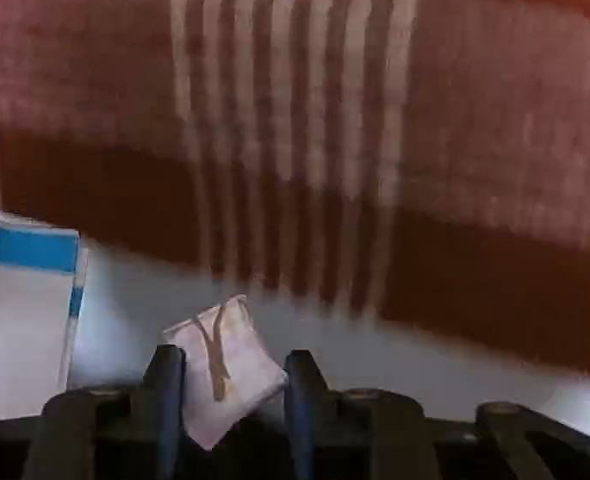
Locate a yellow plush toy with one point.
Not in this picture

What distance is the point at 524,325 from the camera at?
Roughly 0.239 m

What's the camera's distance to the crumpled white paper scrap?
Roughly 0.131 m

